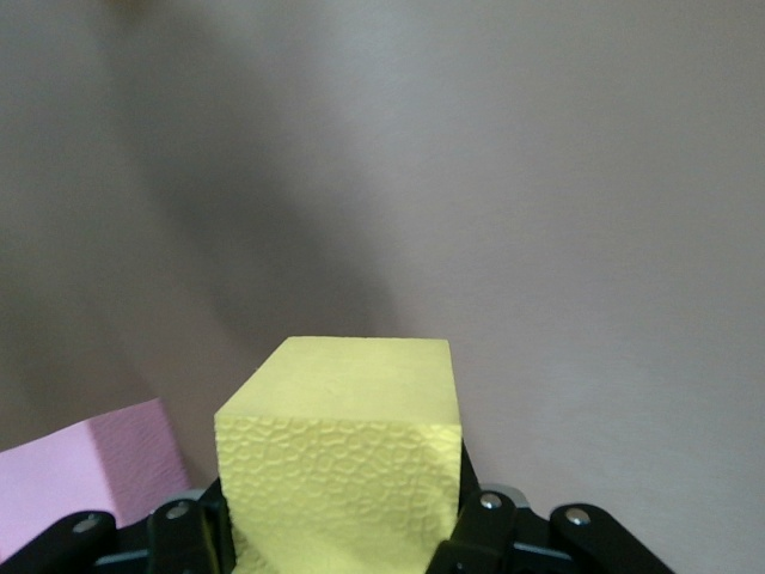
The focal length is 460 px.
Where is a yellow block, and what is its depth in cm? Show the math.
Pixel: (338, 439)
Endpoints: (218, 455), (459, 455)
Apparent size = 459 - 218 = 241 px
Physical size ≈ 5.8 cm
Distance from the camera = focal length · physical size / apparent size = 460 · 5.8 / 241 = 11.1 cm
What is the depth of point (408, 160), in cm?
26.7
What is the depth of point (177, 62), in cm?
29.2
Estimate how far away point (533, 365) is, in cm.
25.0
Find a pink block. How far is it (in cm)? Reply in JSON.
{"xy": [115, 463], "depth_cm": 22.2}
